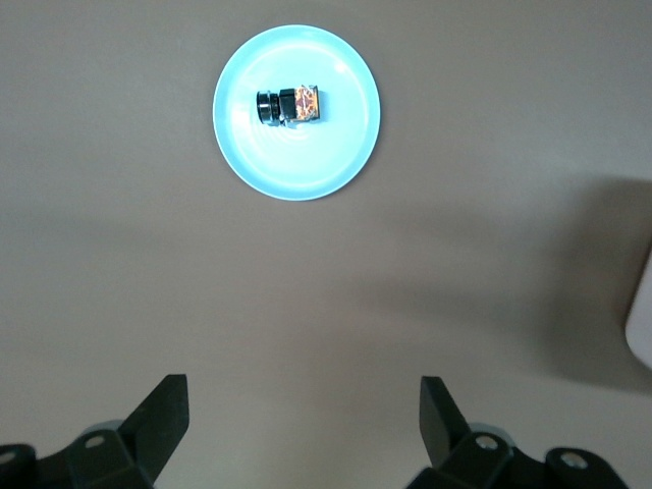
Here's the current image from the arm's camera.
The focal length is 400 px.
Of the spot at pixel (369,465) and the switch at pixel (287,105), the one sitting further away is the spot at pixel (369,465).
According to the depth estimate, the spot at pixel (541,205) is 45.7 cm from the camera.
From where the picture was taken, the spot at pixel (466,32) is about 42.5 cm away.
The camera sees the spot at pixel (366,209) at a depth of 46.9 cm.
